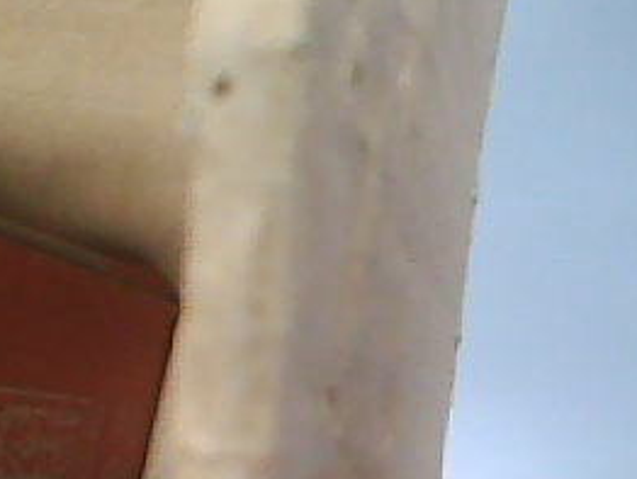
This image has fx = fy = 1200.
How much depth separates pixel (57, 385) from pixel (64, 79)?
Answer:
0.11 meters
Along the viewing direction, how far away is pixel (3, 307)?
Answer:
0.15 meters
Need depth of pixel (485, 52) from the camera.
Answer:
0.19 meters
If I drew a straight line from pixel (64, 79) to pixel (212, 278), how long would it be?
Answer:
0.22 meters
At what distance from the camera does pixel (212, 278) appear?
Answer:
0.07 meters
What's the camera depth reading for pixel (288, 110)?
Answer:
0.07 meters
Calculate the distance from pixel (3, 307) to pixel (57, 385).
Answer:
0.02 meters
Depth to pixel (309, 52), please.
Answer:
0.07 meters
